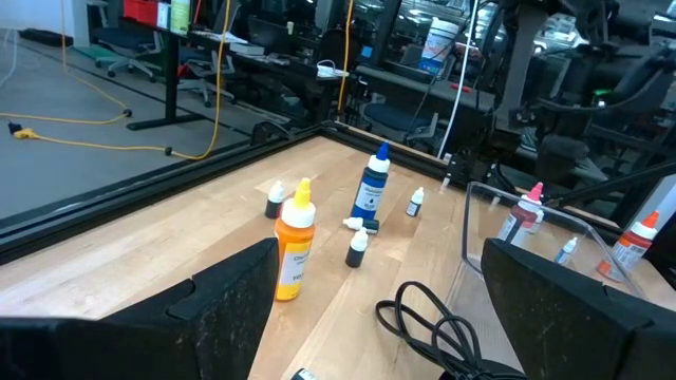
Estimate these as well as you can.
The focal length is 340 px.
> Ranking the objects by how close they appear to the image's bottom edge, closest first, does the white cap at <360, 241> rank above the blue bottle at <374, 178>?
yes
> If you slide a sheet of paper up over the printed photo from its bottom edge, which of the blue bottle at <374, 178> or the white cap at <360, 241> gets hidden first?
the white cap
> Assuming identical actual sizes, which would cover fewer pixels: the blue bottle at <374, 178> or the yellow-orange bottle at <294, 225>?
the blue bottle
